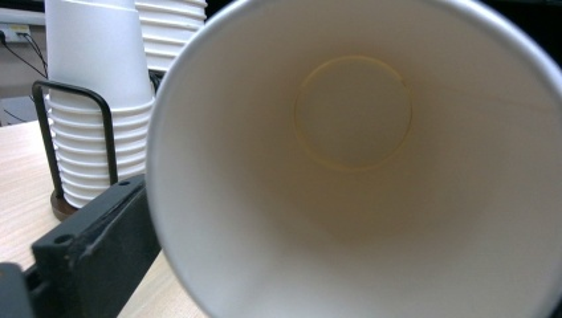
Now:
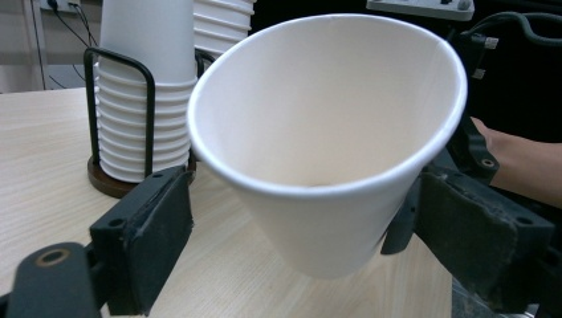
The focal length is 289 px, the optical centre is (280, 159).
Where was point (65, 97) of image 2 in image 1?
[23, 132]
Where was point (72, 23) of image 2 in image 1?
[23, 53]
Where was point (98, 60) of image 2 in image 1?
[48, 92]
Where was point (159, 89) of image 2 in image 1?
[116, 115]
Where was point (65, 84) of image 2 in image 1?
[23, 117]
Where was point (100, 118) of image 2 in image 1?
[58, 150]
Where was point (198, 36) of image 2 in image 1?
[150, 57]
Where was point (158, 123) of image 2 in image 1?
[119, 149]
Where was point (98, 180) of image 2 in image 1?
[63, 214]
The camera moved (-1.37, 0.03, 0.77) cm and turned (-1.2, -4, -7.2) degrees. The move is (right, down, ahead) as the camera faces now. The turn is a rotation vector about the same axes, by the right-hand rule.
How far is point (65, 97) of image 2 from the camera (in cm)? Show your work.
Match in image 1: (23, 132)
Lens distortion: small
Corrected for the turn = (23, 132) rotated by (1.2, 4, 7.2) degrees = (62, 98)
Shift in x = 62 - 65 = -3 px, too small to triangulate
Depth ≈ 43.9 cm
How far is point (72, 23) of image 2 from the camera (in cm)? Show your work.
Match in image 1: (23, 53)
Lens distortion: small
Corrected for the turn = (23, 53) rotated by (1.2, 4, 7.2) degrees = (70, 23)
Shift in x = 70 - 72 = -2 px, too small to triangulate
Depth ≈ 146.4 cm
